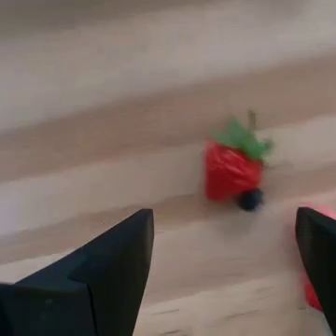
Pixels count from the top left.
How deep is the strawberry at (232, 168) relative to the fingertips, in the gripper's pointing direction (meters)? About 0.042 m
